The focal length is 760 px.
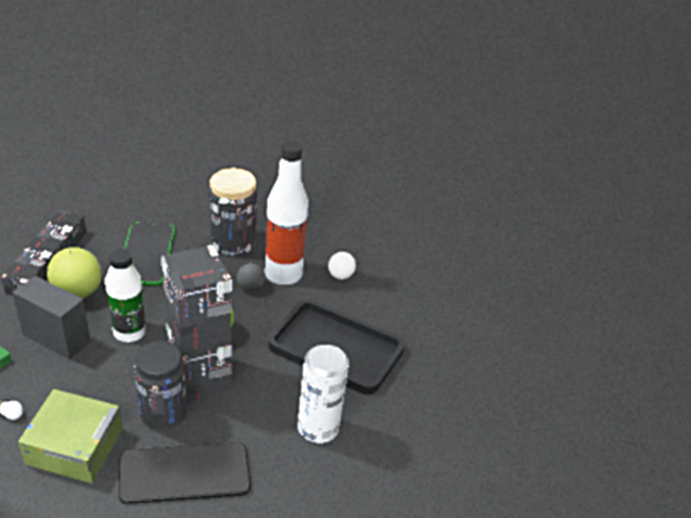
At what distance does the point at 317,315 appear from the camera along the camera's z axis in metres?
1.16

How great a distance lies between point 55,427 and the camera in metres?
0.88

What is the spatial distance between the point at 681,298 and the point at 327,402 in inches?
26.33

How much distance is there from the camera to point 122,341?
1.08 meters

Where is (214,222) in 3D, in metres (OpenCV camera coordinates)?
(-0.214, -0.059, 1.226)

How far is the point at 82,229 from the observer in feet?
4.10

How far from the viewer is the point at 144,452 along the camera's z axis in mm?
915

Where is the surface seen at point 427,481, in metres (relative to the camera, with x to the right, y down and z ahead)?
(0.102, 0.278, 0.943)

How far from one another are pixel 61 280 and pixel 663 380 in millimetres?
880

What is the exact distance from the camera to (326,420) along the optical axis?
3.081 ft

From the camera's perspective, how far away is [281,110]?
5.460ft

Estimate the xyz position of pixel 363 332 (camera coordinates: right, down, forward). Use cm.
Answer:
(2.5, 11.1, 114.0)

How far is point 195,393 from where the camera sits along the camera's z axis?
1.00 m

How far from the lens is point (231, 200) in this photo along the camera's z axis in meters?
1.19
